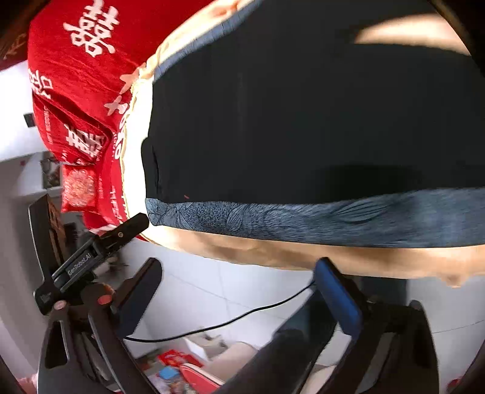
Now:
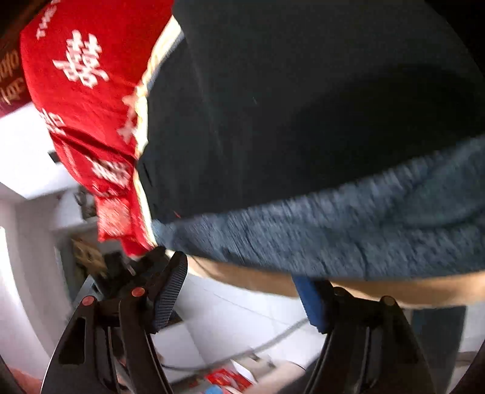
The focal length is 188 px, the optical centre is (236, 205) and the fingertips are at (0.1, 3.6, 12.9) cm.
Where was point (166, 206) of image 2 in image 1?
[173, 188]
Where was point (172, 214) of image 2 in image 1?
[179, 196]
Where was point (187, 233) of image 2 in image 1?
[199, 212]
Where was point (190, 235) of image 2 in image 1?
[202, 213]
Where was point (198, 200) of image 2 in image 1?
[212, 187]
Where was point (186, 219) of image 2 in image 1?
[197, 201]
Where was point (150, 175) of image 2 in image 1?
[157, 158]
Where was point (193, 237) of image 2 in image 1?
[206, 215]
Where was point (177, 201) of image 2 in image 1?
[187, 185]
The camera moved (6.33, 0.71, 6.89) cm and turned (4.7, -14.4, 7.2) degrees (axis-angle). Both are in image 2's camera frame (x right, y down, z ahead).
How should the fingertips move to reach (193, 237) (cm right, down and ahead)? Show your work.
Match in image 1: (206, 215)
Lens distortion: small
With the camera's turn undone = (206, 215) rotated by (-4.7, 14.4, -7.2) degrees = (256, 231)
Disparity in x = 256 - 193 = 63 px
Pixels from centre = 256 - 236 = 20 px
Depth = (focal length * move right - pixels from centre * move ahead) / disparity = (188 * 6.33 - 20 * 6.89) / 63 = (1190.04 - 137.8) / 63 = 1052.24 / 63 = 16.7 cm
Right of the camera ≈ -4.0 cm
Down from the camera ≈ 2.9 cm
From the fingertips = (right, down, depth) - fingertips = (-4.0, 2.9, 16.7) - (0.1, 3.6, 12.9) = (-4.1, -0.7, 3.8) cm
If I closed now, would that point be between the fingertips? no
